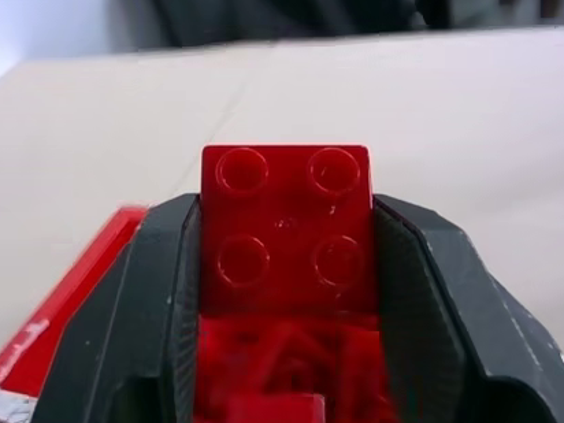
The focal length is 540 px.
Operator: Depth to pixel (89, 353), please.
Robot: 62 mm
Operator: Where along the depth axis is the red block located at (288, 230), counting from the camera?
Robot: 95 mm
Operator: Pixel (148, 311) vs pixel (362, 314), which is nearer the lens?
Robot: pixel (148, 311)
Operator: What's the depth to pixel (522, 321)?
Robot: 66 mm
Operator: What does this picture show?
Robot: A dark gripper holds a red toy brick between its two jaws, with more red pieces below it and a pale surface behind.
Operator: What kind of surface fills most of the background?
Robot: It is a plain, pale, cream-coloured surface that looks like a tabletop.
